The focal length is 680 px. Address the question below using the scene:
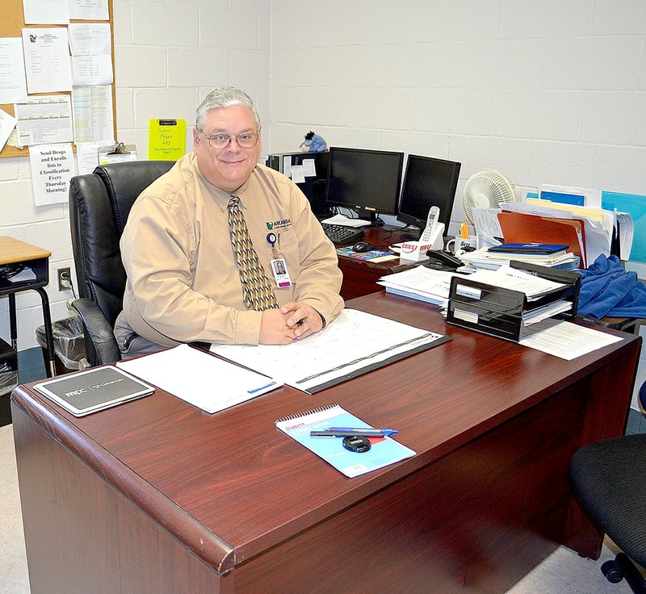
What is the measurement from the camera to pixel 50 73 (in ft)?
10.2

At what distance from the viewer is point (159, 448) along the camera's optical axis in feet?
4.01

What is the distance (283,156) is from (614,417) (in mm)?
2060

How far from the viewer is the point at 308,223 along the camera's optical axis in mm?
2211

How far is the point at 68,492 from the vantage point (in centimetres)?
136

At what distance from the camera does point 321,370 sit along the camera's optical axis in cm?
158

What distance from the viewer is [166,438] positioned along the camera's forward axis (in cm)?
126

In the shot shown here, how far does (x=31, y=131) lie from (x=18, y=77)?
0.24m

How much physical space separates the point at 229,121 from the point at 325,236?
1.68 feet

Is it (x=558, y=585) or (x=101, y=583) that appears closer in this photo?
(x=101, y=583)

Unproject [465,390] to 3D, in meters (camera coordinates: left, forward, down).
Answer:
(-0.32, 1.51, 0.21)

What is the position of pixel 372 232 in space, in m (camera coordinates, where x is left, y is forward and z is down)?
(-0.25, 3.37, -0.32)

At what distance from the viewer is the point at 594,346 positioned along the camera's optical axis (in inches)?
71.0

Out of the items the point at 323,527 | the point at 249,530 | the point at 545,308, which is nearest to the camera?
the point at 249,530

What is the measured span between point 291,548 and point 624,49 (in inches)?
93.4

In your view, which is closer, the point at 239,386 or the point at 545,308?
the point at 239,386

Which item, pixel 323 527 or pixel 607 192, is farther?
pixel 607 192

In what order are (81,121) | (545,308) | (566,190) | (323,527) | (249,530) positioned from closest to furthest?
(249,530)
(323,527)
(545,308)
(566,190)
(81,121)

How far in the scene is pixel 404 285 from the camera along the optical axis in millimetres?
2156

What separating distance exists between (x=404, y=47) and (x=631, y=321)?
1833 mm

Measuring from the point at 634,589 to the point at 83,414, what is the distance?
1.41 meters

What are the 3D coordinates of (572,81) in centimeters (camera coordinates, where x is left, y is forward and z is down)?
(-104, 282, -90)

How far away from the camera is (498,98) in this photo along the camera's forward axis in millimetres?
3045
